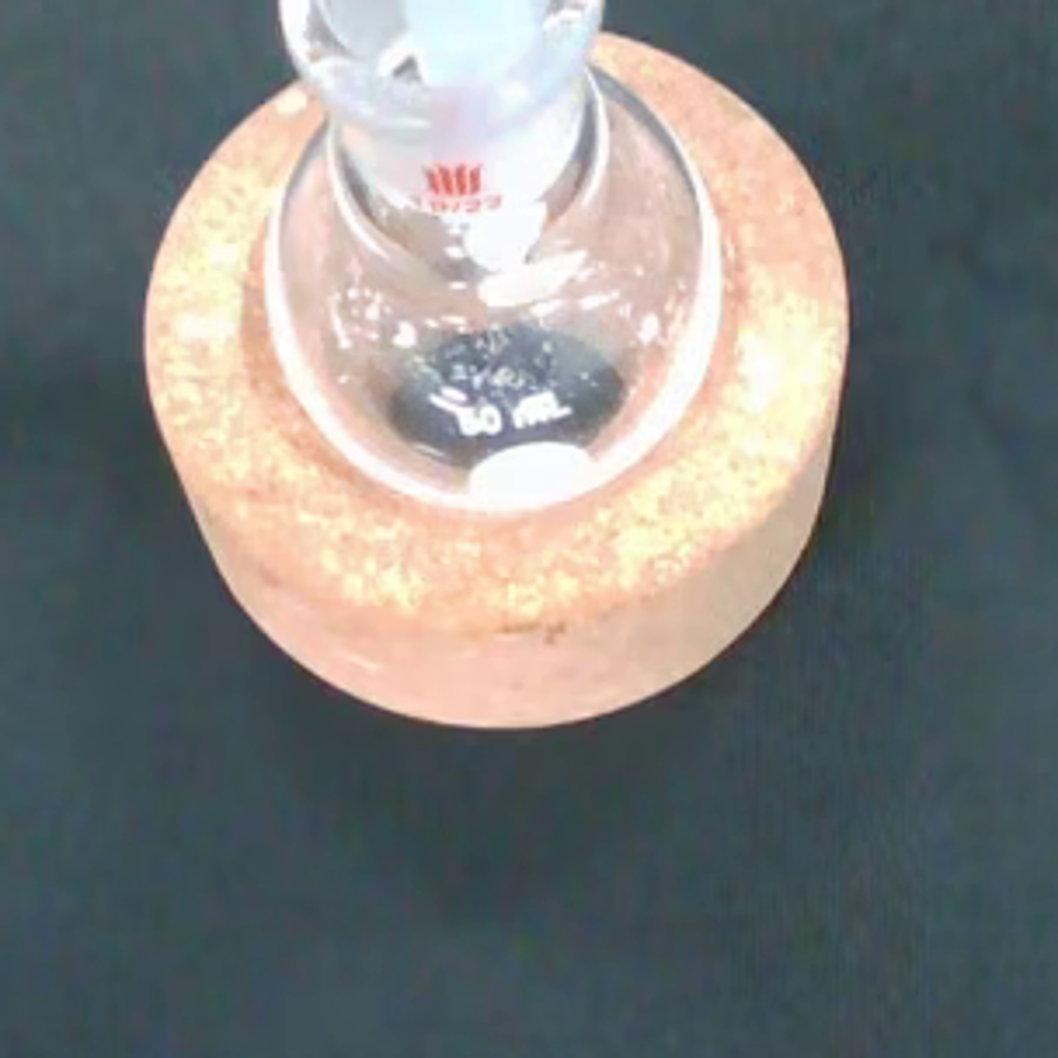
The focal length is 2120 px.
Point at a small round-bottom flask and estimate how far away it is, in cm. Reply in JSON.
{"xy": [492, 262], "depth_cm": 21.5}
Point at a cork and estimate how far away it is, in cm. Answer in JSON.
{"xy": [443, 614], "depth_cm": 22.4}
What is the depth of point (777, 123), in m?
0.278
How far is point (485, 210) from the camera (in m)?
0.209
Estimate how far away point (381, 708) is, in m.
0.250
